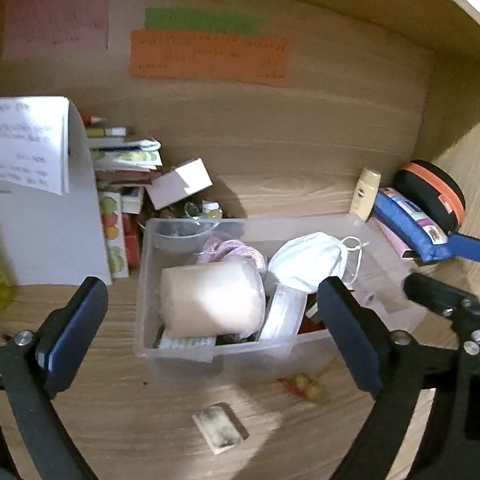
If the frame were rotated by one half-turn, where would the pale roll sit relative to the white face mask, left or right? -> right
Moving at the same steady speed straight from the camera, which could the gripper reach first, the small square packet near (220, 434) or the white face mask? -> the small square packet
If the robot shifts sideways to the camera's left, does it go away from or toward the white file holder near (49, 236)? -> toward
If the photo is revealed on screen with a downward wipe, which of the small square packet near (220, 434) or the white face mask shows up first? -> the white face mask
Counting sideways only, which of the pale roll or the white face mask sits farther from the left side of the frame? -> the white face mask
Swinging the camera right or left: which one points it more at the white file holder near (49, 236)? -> left
